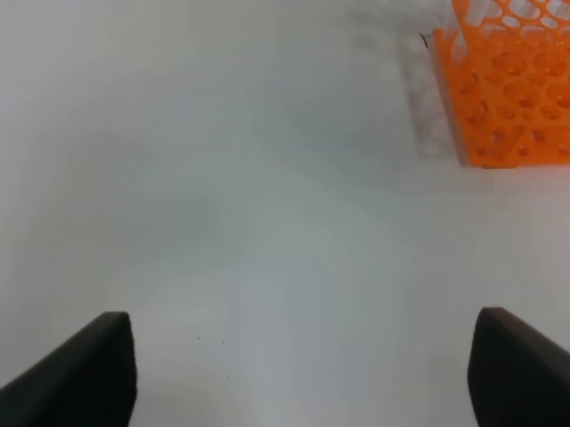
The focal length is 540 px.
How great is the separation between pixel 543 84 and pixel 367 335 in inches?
9.06

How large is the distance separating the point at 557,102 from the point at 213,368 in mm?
310

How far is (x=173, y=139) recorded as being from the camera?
1.503 ft

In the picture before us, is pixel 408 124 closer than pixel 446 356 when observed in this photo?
No

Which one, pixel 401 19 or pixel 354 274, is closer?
pixel 354 274

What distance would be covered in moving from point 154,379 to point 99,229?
4.91 inches

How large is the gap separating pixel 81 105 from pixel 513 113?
356 millimetres

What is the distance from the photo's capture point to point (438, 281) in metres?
0.378

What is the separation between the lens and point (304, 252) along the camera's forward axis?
390 mm

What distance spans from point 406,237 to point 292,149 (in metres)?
0.123

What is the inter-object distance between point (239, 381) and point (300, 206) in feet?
0.468

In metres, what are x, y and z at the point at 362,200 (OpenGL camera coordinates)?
(0.062, 0.007, -0.422)

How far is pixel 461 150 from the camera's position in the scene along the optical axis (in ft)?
1.504

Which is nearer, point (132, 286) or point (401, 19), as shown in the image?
point (132, 286)

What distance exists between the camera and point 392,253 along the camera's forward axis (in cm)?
39.2

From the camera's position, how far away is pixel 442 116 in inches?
19.06

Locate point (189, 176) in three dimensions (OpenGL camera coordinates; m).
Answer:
(-0.075, 0.027, -0.432)

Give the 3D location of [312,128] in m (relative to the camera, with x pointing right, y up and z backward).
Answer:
(0.025, 0.071, -0.471)

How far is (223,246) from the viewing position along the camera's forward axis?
39.1 cm

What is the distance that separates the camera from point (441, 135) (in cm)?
46.9

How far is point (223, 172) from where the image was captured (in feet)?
1.431
